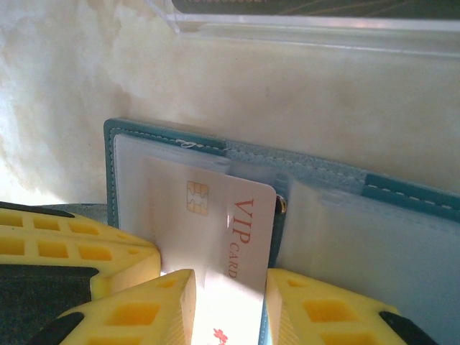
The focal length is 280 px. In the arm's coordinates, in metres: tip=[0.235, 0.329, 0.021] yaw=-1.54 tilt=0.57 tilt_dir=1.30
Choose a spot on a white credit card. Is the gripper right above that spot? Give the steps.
White credit card: at (236, 215)
Spot straight below the gripper: (236, 277)
Error right in the image: about 0.000 m
Error up in the image: about 0.023 m
Image right, in the arm's axes = (cos(yaw), sin(yaw)) = (cos(-1.54), sin(-1.54)) = (0.031, -1.000)
Image up, in the arm's axes = (-sin(yaw), cos(yaw)) = (1.000, 0.031)
Move = error right * image right + error up * image up = 0.000 * (0.031, -1.000) + 0.023 * (1.000, 0.031) = (0.023, 0.001) m
Goal = tip + move = (0.235, 0.329) + (0.023, 0.001) = (0.258, 0.330) m
Length of the move = sqrt(0.023^2 + 0.001^2) = 0.023 m
Lined up (within 0.02 m)? 0.023 >= 0.02, so no
